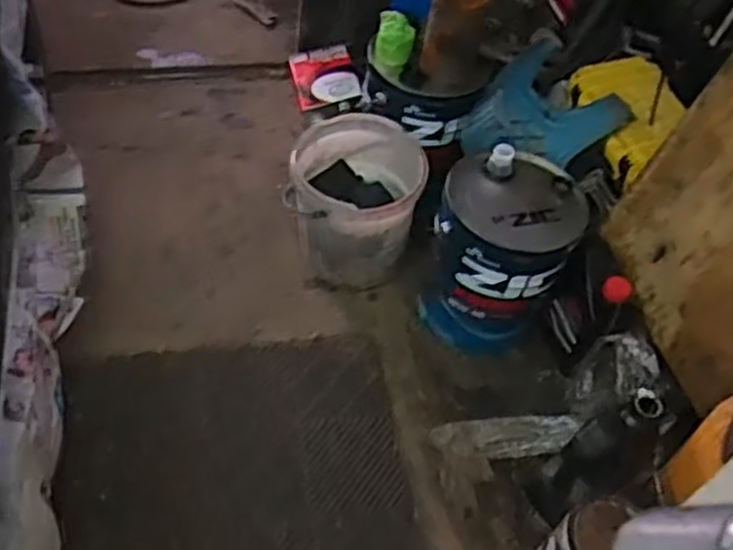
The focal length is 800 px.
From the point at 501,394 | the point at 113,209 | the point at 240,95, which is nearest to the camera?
the point at 501,394

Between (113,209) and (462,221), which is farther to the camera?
(113,209)

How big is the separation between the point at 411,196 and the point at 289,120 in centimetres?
72.8

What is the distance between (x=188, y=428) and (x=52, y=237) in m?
0.464

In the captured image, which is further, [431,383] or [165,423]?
[431,383]

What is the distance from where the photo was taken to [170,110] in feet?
7.432

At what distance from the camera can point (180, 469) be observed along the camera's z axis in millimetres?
1570

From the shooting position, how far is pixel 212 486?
1.554 metres

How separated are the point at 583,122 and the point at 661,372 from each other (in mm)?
622

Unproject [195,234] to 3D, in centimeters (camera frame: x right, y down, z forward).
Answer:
(-42.7, -10.2, 198.9)

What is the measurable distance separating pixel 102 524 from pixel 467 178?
0.977m

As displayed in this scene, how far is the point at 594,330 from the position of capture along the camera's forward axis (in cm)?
172.0

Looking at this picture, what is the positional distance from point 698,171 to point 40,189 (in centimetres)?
125.6

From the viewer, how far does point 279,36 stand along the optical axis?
2589mm

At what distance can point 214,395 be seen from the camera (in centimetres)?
165.3

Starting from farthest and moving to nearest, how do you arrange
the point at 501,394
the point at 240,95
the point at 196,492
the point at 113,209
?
1. the point at 240,95
2. the point at 113,209
3. the point at 501,394
4. the point at 196,492

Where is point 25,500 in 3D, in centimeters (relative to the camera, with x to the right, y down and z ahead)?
(-51.8, 34.2, 119.5)

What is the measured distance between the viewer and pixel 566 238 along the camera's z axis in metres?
1.583

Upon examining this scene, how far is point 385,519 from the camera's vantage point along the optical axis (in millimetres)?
1534

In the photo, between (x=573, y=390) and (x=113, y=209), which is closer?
(x=573, y=390)

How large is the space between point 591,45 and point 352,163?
74.5cm

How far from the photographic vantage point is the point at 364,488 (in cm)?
155.3

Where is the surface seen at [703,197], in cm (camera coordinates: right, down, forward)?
(64.1, -14.7, 157.0)
